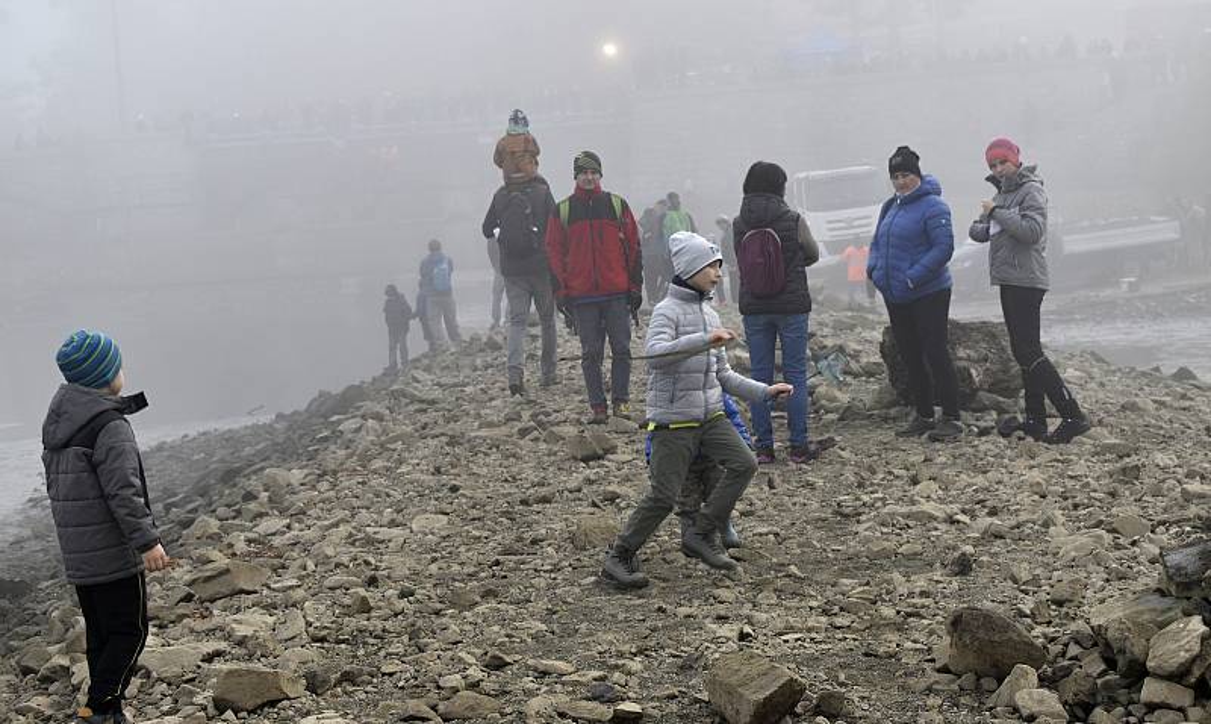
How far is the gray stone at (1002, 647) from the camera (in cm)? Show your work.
Edge pixels: (945, 650), (1045, 650)
True size ≈ 32.8 cm
Size in the image = 1045 - 945 = 100 px
Focal length ≈ 1330 px
Depth = focal length × true size / size in the image = 1330 × 32.8 / 100 = 436.2 cm
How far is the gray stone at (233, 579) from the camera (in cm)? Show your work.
Edge pixels: (188, 587), (268, 571)
True size ≈ 40.0 cm
Size in the image = √((268 - 188)² + (587 - 571)²) = 82 px
Depth = focal length × true size / size in the image = 1330 × 40.0 / 82 = 648.8 cm
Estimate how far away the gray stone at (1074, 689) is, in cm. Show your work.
Edge pixels: (1057, 686), (1096, 686)
True size ≈ 12.0 cm
Size in the image = 1096 - 1057 = 39 px
Depth = focal length × true size / size in the image = 1330 × 12.0 / 39 = 409.2 cm
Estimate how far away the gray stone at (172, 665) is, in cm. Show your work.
Edge pixels: (138, 665), (207, 657)
True size ≈ 27.6 cm
Size in the image = √((207 - 138)² + (665 - 657)²) = 69 px
Depth = focal length × true size / size in the image = 1330 × 27.6 / 69 = 532.0 cm
